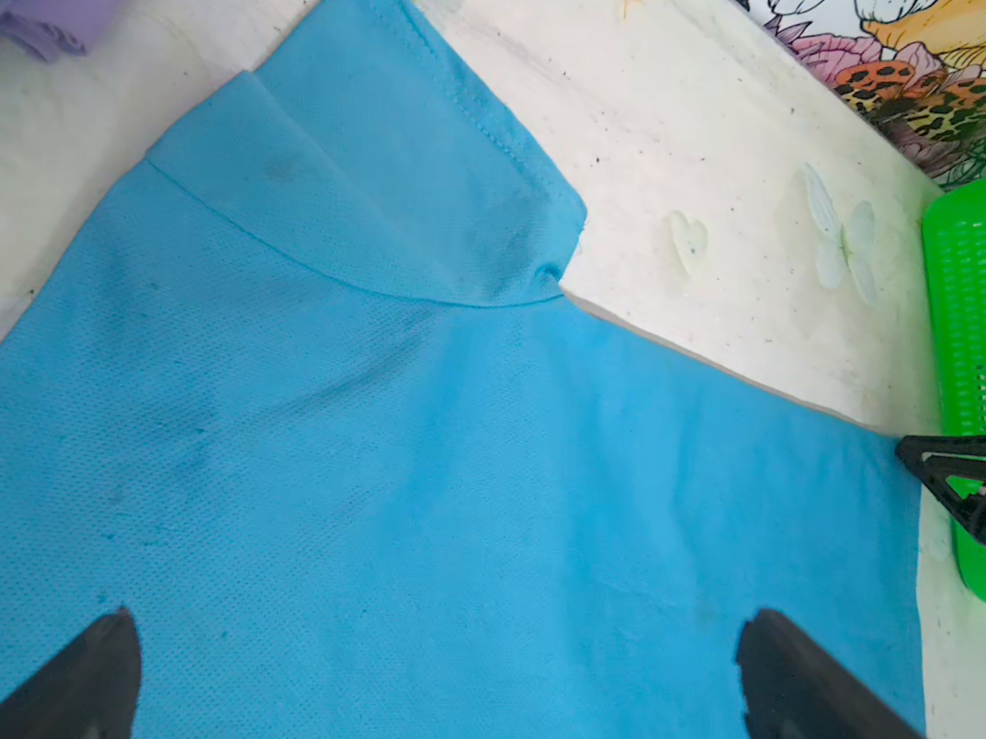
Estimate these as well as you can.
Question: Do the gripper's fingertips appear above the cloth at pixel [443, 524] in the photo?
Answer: no

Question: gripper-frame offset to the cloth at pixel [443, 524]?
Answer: right: 0.1 inches, down: 3.4 inches and forward: 4.4 inches

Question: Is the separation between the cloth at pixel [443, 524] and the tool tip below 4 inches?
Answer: no

